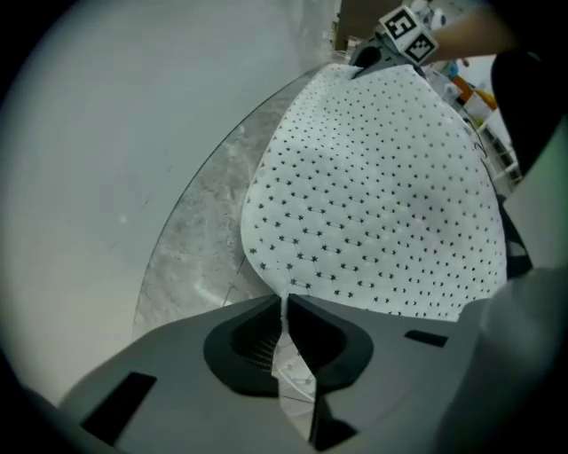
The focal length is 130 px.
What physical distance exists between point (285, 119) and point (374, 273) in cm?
23.6

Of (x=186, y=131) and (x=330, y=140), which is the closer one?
(x=186, y=131)

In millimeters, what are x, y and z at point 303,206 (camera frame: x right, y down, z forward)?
(22, -23, 140)

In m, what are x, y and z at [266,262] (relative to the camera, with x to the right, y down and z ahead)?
(-0.016, 0.034, 0.127)

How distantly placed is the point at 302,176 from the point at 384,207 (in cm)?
10.8

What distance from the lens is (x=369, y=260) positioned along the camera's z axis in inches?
5.04

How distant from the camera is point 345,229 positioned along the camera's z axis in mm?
135

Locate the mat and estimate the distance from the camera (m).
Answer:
[381, 176], 0.148 m

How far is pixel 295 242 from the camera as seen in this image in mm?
131

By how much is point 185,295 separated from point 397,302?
0.778 ft

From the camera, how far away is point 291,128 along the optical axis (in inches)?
6.34

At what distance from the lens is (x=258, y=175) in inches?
5.80

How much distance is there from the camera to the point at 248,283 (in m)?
0.119

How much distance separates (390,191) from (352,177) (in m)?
0.055

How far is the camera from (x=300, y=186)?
0.144 m

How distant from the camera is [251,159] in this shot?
16.0 cm

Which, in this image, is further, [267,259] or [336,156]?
[336,156]
